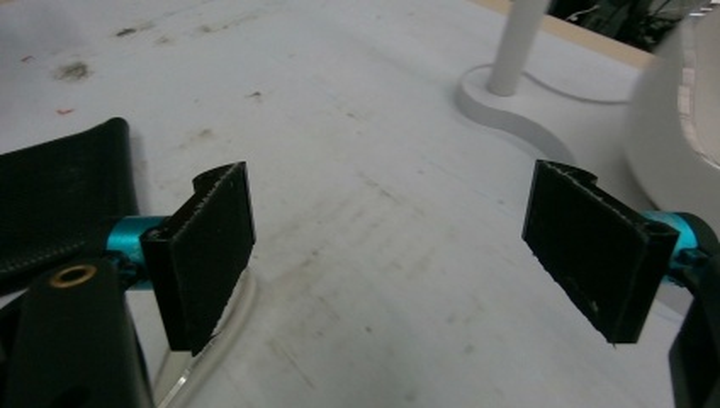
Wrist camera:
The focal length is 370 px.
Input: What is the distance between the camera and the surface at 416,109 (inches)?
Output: 10 inches.
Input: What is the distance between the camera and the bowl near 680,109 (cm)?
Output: 15 centimeters.
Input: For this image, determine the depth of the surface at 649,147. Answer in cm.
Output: 16 centimeters.
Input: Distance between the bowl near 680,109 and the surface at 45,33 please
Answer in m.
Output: 0.47 meters.
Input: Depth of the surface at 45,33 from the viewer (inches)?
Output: 13 inches.
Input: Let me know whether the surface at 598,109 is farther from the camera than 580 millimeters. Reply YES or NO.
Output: NO.
